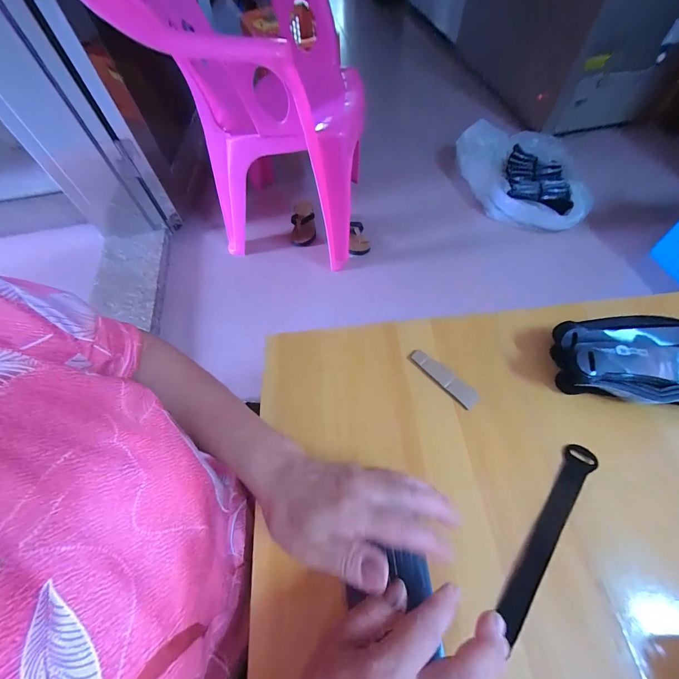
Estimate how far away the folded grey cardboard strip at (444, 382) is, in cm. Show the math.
Edge pixels: (413, 350), (475, 404)
True size: about 9.4 cm
Apparent size = sqrt((475 - 413)^2 + (404 - 350)^2) = 82 px
Focal length: about 310 px
Depth = focal length * true size / apparent size = 310 * 9.4 / 82 = 35.5 cm
